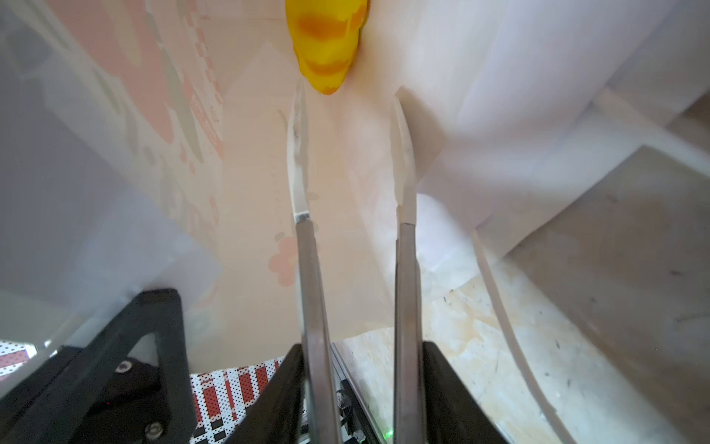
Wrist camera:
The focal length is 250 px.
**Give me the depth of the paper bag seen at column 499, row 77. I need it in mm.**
94mm.

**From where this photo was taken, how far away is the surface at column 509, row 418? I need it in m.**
0.124m.

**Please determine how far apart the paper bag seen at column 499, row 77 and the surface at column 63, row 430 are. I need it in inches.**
7.8in.

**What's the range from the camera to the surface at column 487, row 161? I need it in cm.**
10.9cm.

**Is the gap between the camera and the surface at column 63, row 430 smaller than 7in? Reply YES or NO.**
YES.

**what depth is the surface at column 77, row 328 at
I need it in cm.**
9.1cm.

